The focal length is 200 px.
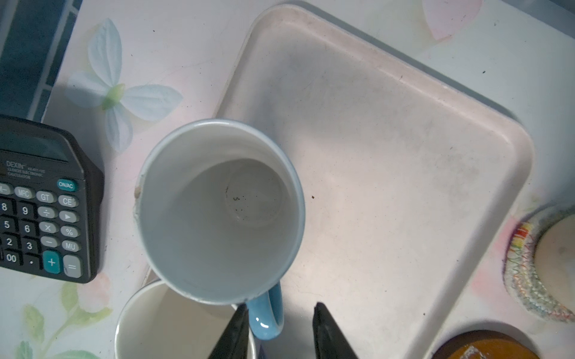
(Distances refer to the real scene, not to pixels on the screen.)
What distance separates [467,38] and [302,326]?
296 millimetres

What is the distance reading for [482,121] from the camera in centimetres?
18.5

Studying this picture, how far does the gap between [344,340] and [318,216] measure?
131mm

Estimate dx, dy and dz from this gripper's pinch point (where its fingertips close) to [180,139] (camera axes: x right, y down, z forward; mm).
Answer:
(-47, -76, 3)

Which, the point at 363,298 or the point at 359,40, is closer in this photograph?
the point at 359,40

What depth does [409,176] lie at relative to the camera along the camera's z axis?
7.53 inches

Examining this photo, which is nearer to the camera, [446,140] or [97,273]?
[446,140]

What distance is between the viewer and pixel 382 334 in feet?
0.666

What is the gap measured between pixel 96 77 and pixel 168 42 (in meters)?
0.079

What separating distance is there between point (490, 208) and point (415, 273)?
0.090 metres

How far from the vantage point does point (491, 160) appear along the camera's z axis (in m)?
0.187

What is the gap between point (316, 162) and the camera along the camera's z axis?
19.4 cm

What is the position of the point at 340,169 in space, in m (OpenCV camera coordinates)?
(0.057, -0.023, 0.194)

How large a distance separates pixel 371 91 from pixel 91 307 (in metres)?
0.357

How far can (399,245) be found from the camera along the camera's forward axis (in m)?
0.196

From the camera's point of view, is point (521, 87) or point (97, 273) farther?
point (97, 273)

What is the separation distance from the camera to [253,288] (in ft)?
0.334

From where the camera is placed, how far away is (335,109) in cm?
19.0

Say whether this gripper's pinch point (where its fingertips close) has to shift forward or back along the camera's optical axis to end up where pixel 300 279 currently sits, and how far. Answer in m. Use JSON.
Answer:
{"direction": "forward", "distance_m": 0.109}

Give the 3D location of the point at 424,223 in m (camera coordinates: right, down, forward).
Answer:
(0.139, 0.026, 0.193)

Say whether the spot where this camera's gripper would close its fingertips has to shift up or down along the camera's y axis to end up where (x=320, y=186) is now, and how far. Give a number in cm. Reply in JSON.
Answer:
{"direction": "up", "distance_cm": 5.8}

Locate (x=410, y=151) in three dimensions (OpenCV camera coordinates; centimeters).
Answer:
(12.3, -3.9, 19.0)

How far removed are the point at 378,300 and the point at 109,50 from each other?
35.3cm

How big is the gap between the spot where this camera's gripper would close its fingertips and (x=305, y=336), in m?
0.143

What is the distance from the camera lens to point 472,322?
0.198 metres
